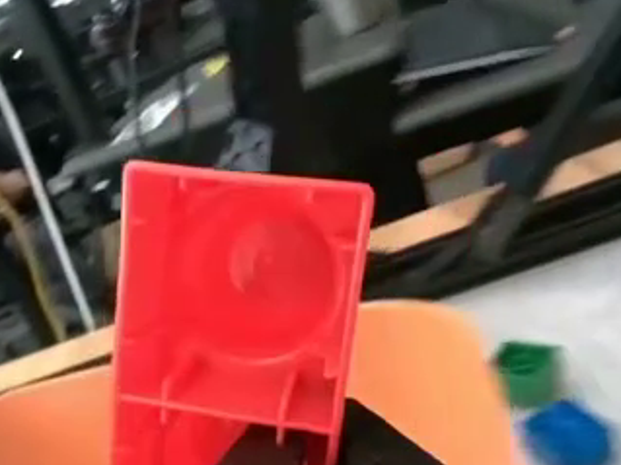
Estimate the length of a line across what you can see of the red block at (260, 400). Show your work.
Physical size ≈ 3.2 cm
Opposite edges: (115, 386), (342, 408)
Apparent size = √((342 − 115)² + (408 − 386)²) = 228 px
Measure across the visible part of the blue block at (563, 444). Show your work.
Physical size ≈ 3.4 cm
Opposite edges: (544, 464), (593, 414)
Apparent size = √((593 − 544)² + (464 − 414)²) = 70 px
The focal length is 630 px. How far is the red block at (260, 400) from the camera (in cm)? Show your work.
Depth = focal length × physical size / apparent size = 630 × 3.2 / 228 = 8.8 cm
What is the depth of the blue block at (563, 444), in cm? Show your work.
Depth = focal length × physical size / apparent size = 630 × 3.4 / 70 = 30.6 cm
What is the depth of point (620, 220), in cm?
44.9
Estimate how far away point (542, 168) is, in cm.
44.1
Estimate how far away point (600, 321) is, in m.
0.39
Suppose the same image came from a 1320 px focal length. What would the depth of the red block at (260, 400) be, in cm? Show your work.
Depth = focal length × physical size / apparent size = 1320 × 3.2 / 228 = 18.5 cm
